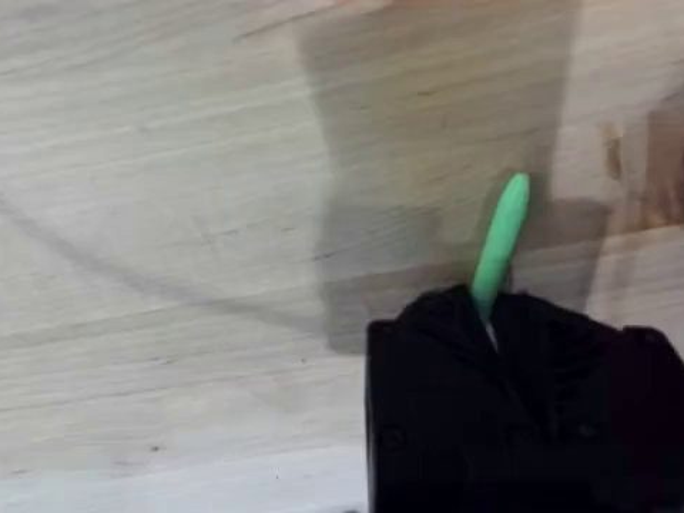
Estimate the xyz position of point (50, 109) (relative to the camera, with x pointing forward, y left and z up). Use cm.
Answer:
(16.9, 9.3, 4.7)

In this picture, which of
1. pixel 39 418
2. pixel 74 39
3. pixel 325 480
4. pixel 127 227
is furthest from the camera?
pixel 325 480

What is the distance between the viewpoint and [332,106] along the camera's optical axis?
17.0cm

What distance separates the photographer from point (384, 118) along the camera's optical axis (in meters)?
0.173

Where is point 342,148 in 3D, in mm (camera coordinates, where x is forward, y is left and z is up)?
(178, 0, 37)

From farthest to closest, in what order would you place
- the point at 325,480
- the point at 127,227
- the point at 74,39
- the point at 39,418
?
1. the point at 325,480
2. the point at 39,418
3. the point at 127,227
4. the point at 74,39

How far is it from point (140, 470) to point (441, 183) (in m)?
0.199

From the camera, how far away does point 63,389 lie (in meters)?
0.227

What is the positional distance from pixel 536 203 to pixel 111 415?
0.202 m

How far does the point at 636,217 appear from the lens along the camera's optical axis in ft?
0.631

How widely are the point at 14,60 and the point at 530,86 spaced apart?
0.531 ft

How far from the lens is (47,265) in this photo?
0.647 feet

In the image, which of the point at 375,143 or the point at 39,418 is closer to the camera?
the point at 375,143

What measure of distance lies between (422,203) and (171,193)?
89 millimetres

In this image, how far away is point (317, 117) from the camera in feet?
0.565

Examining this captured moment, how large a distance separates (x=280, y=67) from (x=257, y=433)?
0.540 feet

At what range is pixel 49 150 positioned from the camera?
176 mm

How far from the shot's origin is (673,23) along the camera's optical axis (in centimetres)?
16.0

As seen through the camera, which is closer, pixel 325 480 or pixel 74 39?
pixel 74 39

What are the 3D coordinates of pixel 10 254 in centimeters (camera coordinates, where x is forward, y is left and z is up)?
(19.4, 12.2, 0.1)

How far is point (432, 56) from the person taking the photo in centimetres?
16.3

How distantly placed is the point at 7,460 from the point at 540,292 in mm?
254

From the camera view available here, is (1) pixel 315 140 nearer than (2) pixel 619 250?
Yes
